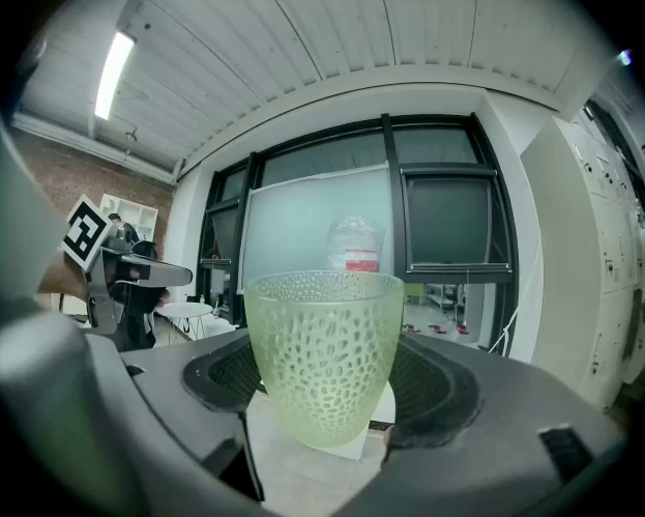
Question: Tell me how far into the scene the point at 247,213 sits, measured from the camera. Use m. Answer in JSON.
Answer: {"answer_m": 1.782}

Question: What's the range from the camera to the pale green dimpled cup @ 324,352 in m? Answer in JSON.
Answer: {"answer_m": 0.051}

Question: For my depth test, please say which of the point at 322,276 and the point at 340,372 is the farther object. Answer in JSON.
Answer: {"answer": "point at 322,276"}

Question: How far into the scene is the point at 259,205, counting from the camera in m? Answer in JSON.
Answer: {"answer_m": 1.740}

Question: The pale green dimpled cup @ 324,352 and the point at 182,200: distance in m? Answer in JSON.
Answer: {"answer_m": 3.254}

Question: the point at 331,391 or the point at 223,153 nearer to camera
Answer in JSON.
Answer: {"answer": "point at 331,391"}

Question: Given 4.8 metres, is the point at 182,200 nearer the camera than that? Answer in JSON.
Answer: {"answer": true}

